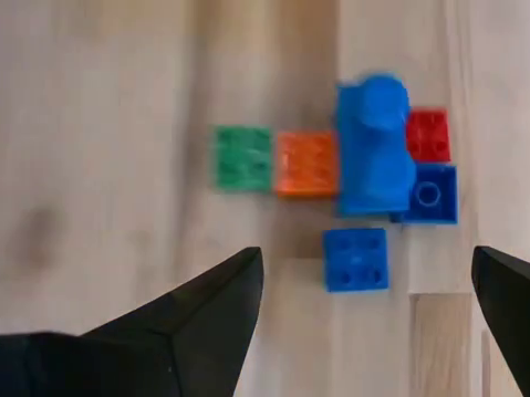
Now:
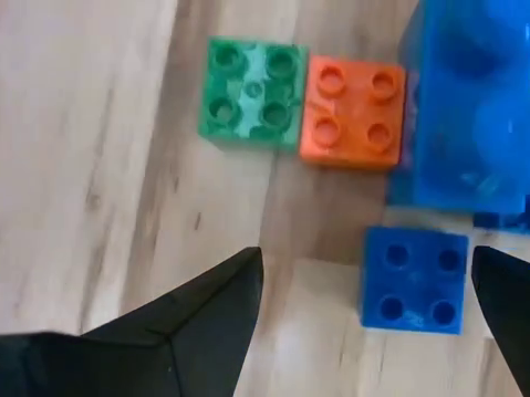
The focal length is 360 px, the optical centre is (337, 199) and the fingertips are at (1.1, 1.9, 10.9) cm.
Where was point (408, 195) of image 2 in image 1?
[343, 208]
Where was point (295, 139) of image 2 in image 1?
[273, 183]
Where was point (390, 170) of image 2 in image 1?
[333, 195]
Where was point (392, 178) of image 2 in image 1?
[335, 200]
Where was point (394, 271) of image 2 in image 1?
[343, 255]
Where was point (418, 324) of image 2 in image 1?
[362, 286]
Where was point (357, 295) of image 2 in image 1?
[323, 274]
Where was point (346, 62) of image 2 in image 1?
[297, 133]
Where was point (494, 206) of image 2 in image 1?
[387, 207]
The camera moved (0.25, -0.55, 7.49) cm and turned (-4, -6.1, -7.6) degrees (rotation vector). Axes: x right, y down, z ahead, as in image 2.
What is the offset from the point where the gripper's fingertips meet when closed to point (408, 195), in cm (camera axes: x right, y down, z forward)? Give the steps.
Match in image 1: (343, 208)
Lens distortion: small
With the camera's turn undone = (343, 208) rotated by (4, 6.1, 7.6) degrees = (382, 186)
Shift in x = 382 - 408 = -26 px
Pixels from centre = 382 - 337 = 45 px
Depth = (focal length * move right - pixels from centre * move ahead) / shift = (360 * 0.25 - 45 * 7.49) / (-26) = (90 - 337.05) / (-26) = -247.05 / (-26) = 9.5 cm
Right of the camera = (x - centre x) * depth / focal length = (408 - 337) * 9.5 / 360 = 1.9 cm
Down from the camera = (y - centre y) * depth / focal length = (195 - 199) * 9.5 / 360 = -0.1 cm
From the fingertips = (right, down, depth) - fingertips = (1.9, -0.1, 9.5) - (1.1, 1.9, 10.9) = (0.8, -2.0, -1.4) cm
Would the fingertips close on that exact spot? no
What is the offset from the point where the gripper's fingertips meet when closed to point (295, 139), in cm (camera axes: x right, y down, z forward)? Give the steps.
Match in image 1: (273, 183)
Lens distortion: small
With the camera's turn undone = (273, 183) rotated by (4, 6.1, 7.6) degrees = (316, 152)
Shift in x = 316 - 295 = 21 px
Pixels from centre = 316 - 337 = -21 px
Depth = (focal length * move right - pixels from centre * move ahead) / shift = (360 * 0.25 - (-21) * 7.49) / 21 = (90 - (-157.29)) / 21 = 247.29 / 21 = 11.8 cm
Right of the camera = (x - centre x) * depth / focal length = (295 - 337) * 11.8 / 360 = -1.4 cm
Down from the camera = (y - centre y) * depth / focal length = (139 - 199) * 11.8 / 360 = -2.0 cm
From the fingertips = (right, down, depth) - fingertips = (-1.4, -2.0, 11.8) - (1.1, 1.9, 10.9) = (-2.5, -3.9, 0.9) cm
Would the fingertips close on that exact spot? no
